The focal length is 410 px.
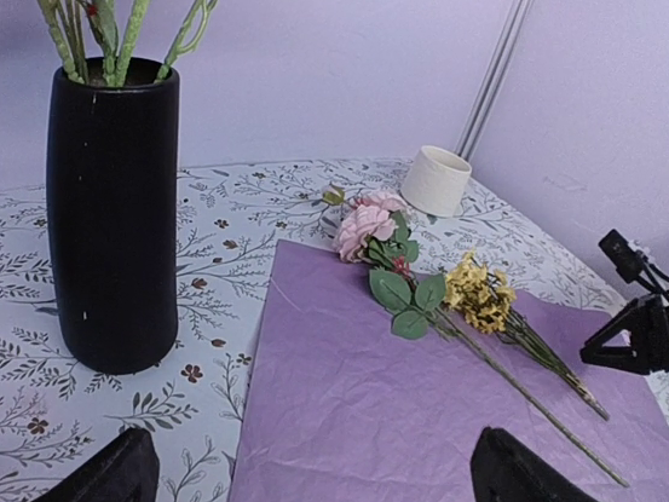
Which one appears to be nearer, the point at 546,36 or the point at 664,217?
the point at 664,217

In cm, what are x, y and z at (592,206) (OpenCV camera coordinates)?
(52.1, -8.8, 72.0)

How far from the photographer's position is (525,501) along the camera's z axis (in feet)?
0.221

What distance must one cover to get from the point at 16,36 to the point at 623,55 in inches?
37.46

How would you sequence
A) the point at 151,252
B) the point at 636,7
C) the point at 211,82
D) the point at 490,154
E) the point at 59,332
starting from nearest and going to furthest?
the point at 151,252 < the point at 59,332 < the point at 211,82 < the point at 636,7 < the point at 490,154

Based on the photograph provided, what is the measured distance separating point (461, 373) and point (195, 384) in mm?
248

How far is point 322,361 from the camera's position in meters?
0.346

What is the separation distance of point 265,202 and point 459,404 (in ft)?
1.127

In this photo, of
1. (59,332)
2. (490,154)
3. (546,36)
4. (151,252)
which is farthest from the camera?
(490,154)

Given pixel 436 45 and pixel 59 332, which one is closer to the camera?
pixel 59 332

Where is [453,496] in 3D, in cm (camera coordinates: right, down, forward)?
(9.2, 18.7, 26.9)

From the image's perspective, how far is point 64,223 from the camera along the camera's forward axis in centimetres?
20.2

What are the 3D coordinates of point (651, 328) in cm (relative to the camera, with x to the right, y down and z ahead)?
(30.1, 7.3, 30.7)

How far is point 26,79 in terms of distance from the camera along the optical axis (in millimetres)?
341

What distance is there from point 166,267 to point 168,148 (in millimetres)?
86

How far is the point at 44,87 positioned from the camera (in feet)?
1.184

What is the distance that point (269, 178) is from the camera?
23.27 inches

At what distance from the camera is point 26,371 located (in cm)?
24.2

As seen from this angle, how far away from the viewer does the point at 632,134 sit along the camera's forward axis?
624 millimetres

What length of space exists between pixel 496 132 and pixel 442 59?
0.239m

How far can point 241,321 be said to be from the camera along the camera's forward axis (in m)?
0.359

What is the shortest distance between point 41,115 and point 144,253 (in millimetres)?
307

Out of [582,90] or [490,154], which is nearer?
[582,90]
